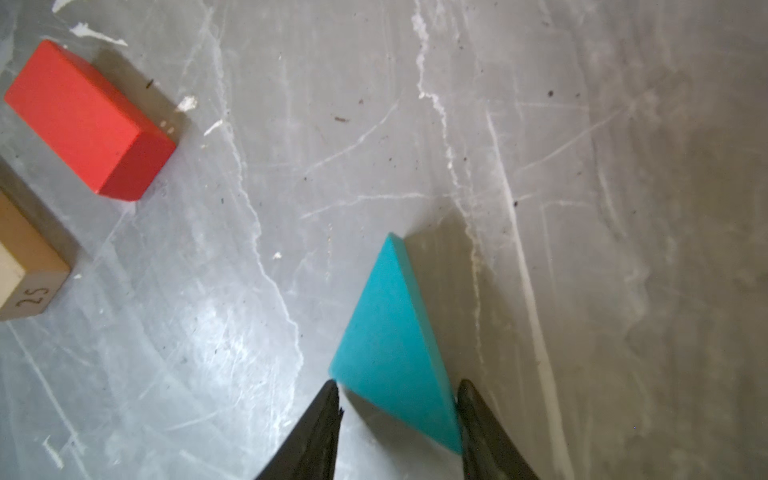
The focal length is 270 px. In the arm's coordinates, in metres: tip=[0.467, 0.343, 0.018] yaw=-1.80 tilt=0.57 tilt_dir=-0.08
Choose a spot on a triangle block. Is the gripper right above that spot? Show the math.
Triangle block: at (391, 332)
Where the gripper would land: (387, 393)
Error right in the picture ≈ 0.002 m
Error up in the picture ≈ 0.022 m
Picture right, in the arm's axes = (cos(yaw), sin(yaw)) = (cos(-1.80), sin(-1.80)) = (-0.227, -0.974)
Picture up, in the arm's axes = (-sin(yaw), cos(yaw)) = (0.974, -0.227)
Move = error right * picture right + error up * picture up = 0.002 * (-0.227, -0.974) + 0.022 * (0.974, -0.227) = (0.021, -0.007) m
Goal = tip + move = (0.467, 0.343) + (0.021, -0.007) = (0.488, 0.336) m
Distance to move = sqrt(0.021^2 + (-0.007)^2) = 0.022 m
Lined up (within 0.02 m)? 0.022 >= 0.02, so no
